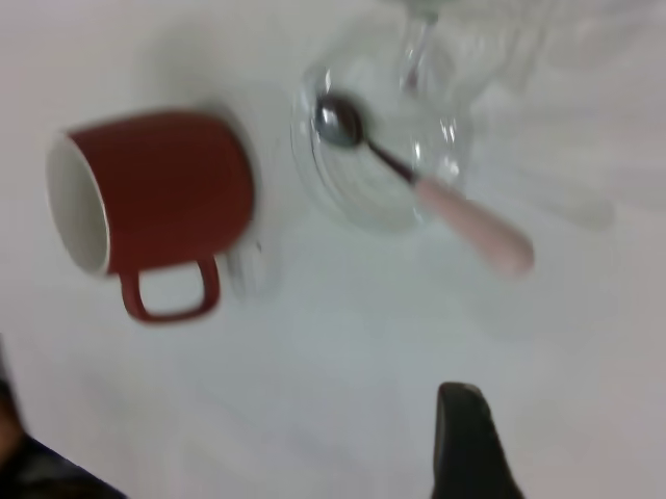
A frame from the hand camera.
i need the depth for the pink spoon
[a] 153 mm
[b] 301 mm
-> b
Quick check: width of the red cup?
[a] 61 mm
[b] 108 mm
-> b
